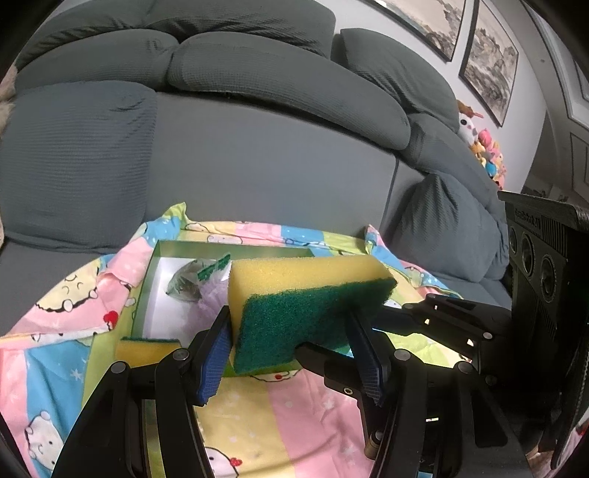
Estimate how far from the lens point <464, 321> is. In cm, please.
11.2

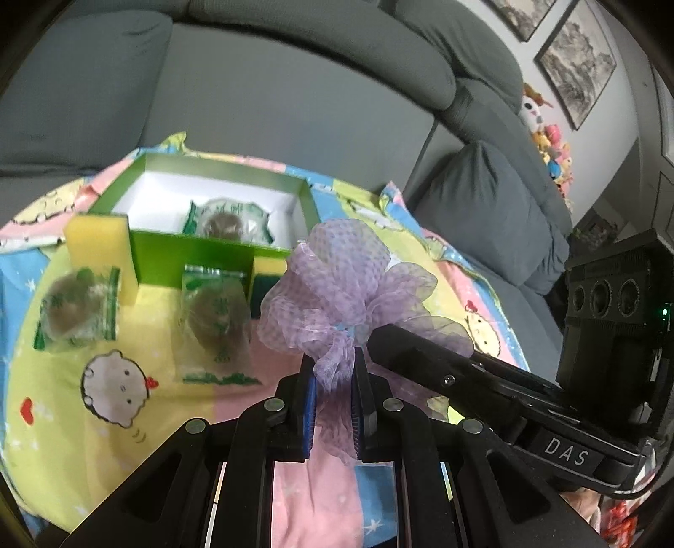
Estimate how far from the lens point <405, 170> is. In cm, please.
66.3

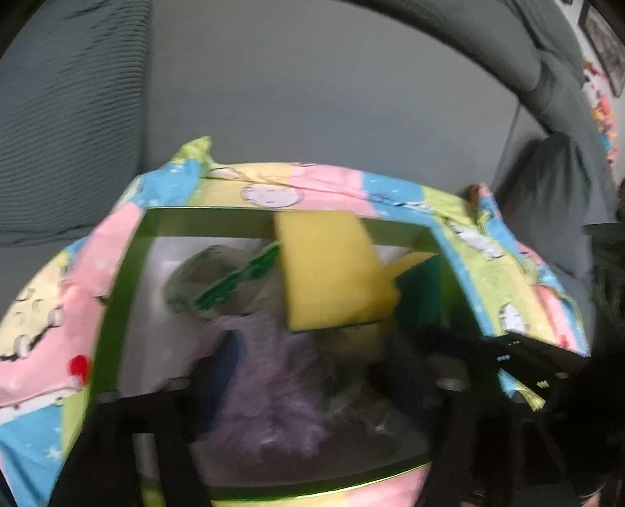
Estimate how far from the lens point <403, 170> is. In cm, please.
43.3

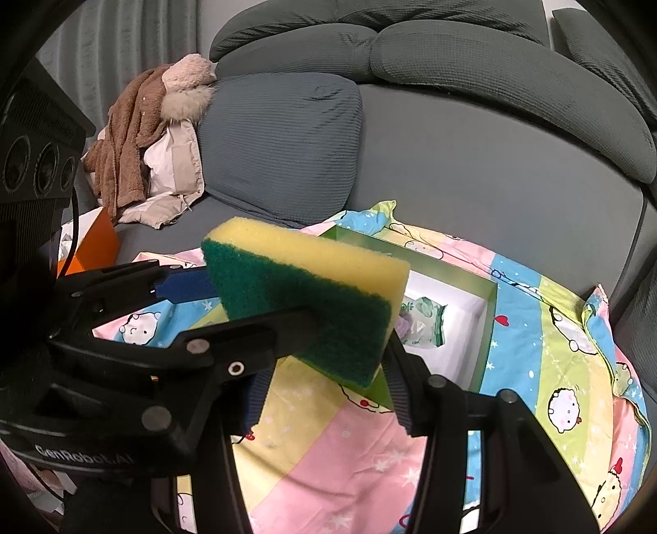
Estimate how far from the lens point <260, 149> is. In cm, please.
47.3

